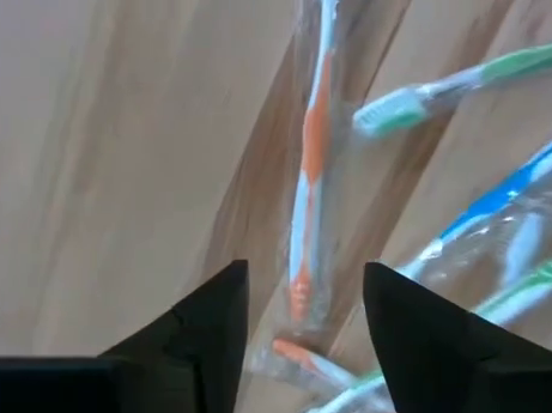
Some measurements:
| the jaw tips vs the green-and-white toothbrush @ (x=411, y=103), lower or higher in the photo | lower |
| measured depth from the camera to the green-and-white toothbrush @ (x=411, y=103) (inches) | 7.3 |
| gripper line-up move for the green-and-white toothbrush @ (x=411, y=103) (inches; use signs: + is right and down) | (+2.2, -1.7) |
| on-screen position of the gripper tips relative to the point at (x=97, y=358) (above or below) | above |
